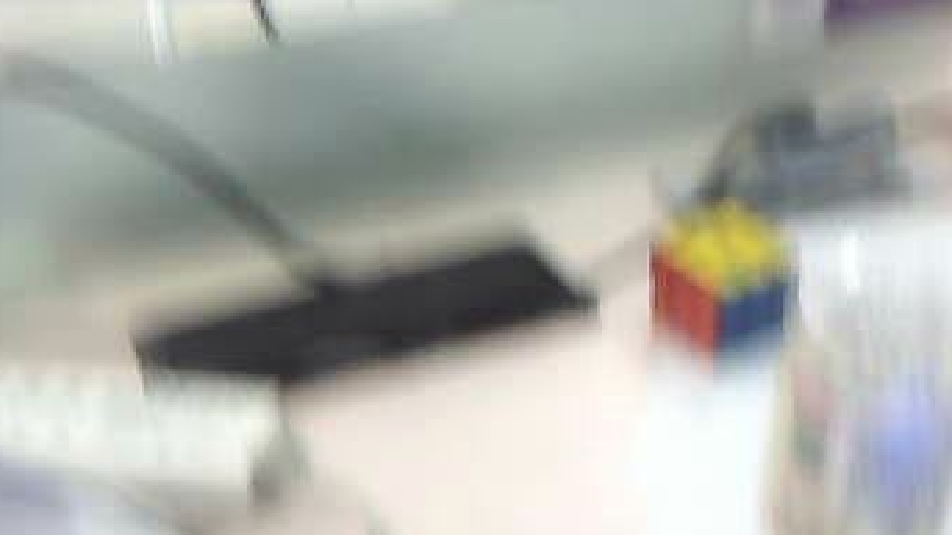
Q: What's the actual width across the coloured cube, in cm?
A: The coloured cube is approximately 7.3 cm in width.
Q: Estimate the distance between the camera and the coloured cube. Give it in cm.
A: The distance between the lens and the coloured cube is 66.5 cm.
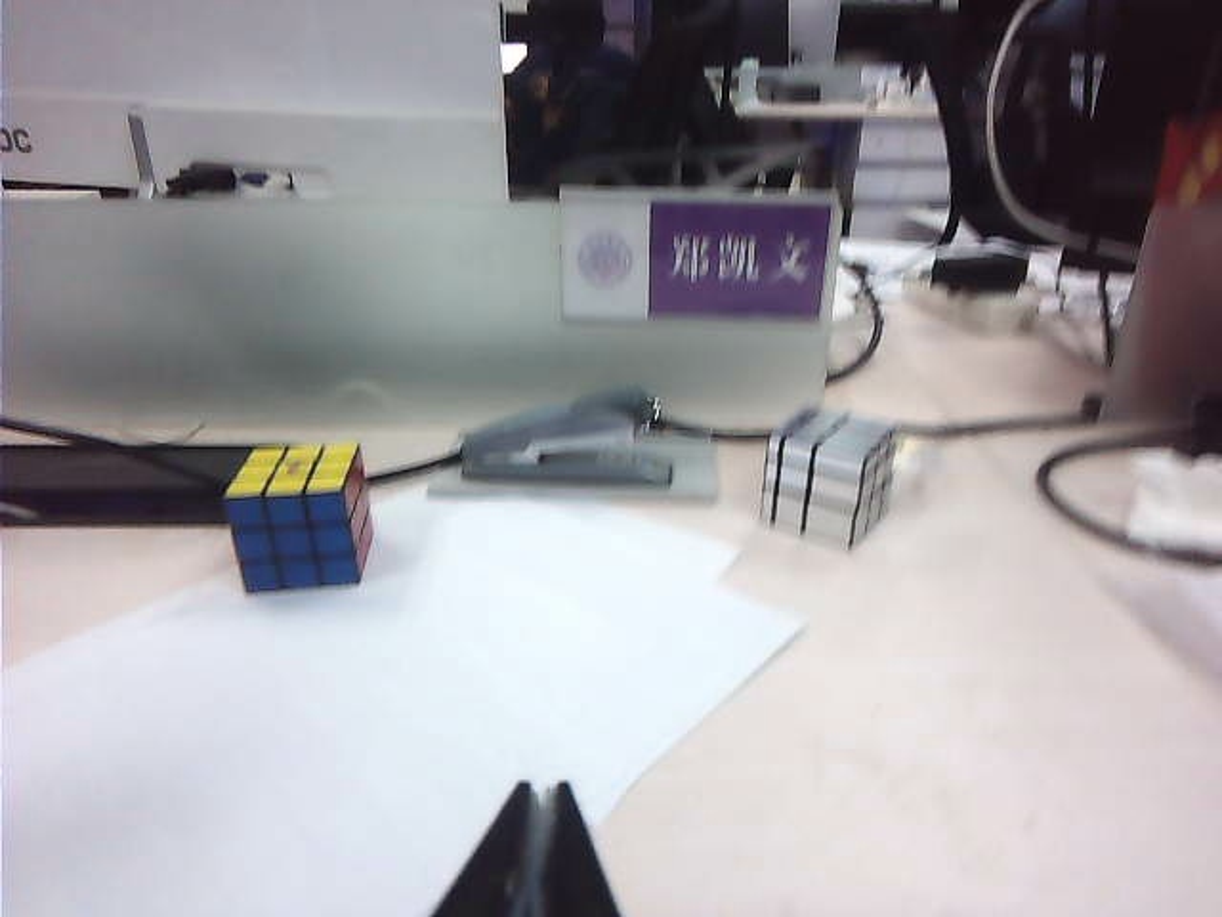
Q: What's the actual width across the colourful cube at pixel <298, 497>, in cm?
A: The colourful cube at pixel <298, 497> is approximately 7.0 cm in width.
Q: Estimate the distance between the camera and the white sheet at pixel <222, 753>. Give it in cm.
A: The distance between the lens and the white sheet is 34.4 cm.
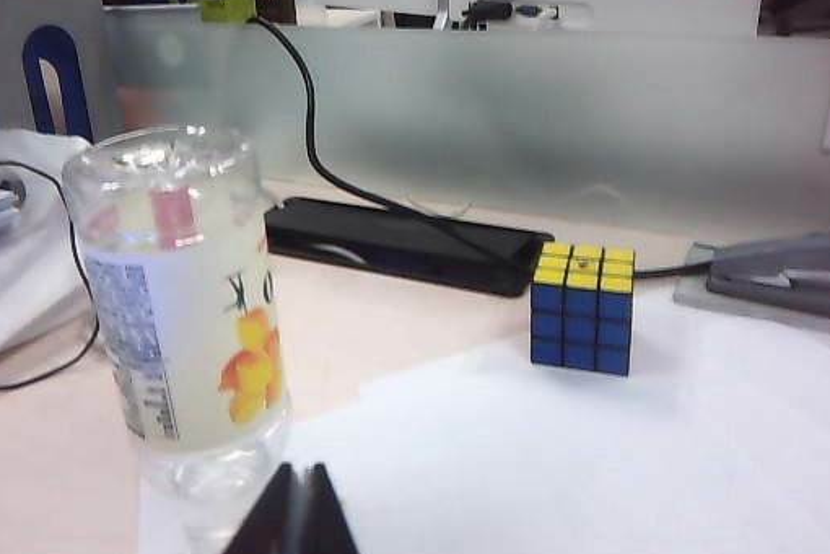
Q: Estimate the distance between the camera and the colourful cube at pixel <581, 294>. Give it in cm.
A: The distance between the lens and the colourful cube at pixel <581, 294> is 43.1 cm.
